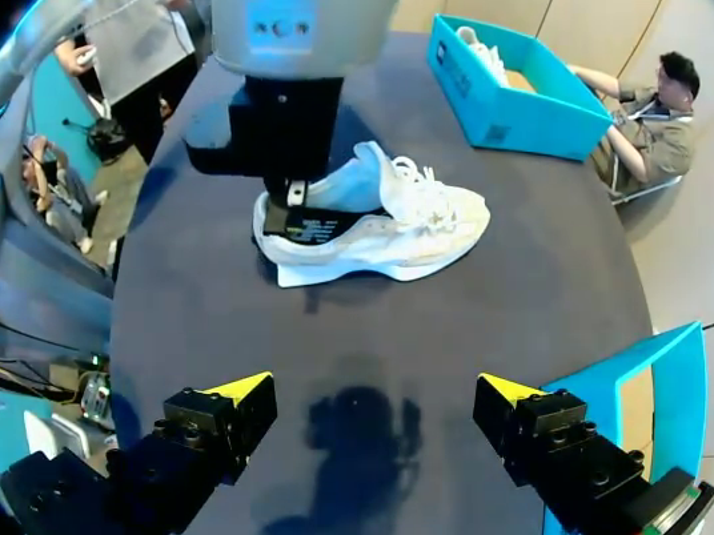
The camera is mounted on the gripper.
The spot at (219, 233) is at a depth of 15.0 inches.
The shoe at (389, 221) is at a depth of 10.3 inches.
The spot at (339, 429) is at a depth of 11.3 inches.
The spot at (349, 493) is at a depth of 10.0 inches.
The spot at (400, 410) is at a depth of 11.5 inches.
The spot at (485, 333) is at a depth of 12.8 inches.
